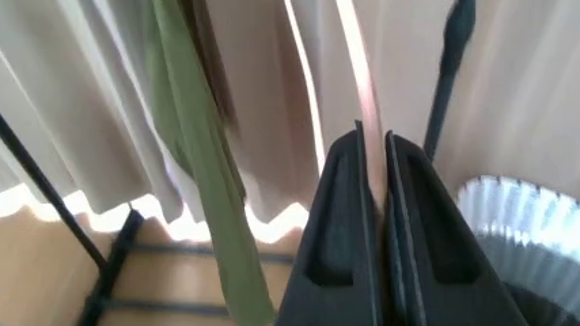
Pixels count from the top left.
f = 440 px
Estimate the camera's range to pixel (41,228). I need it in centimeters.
It's roughly 121.5 centimeters from the lens.
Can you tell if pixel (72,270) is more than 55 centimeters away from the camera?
yes
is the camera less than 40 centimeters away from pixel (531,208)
no
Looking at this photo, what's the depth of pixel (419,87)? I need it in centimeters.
Maybe 85.9 centimeters.
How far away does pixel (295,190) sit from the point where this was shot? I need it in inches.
I'd say 47.7 inches.
